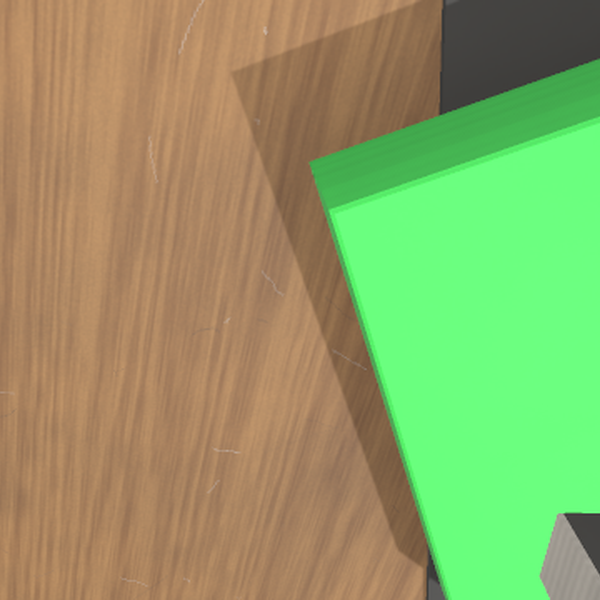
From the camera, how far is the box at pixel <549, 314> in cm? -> The box at pixel <549, 314> has a depth from the camera of 15.2 cm.
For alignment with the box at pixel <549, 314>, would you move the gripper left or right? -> For alignment with the box at pixel <549, 314>, the direction of travel is right.
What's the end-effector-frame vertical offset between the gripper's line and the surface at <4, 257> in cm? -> Viewed through the wrist-mounted camera, the surface at <4, 257> is displaced vertically from the gripper's boresight by 0.2 cm up.
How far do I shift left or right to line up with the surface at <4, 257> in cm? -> The side offset from the fingertips to the surface at <4, 257> works out to 5.3 cm to the left.
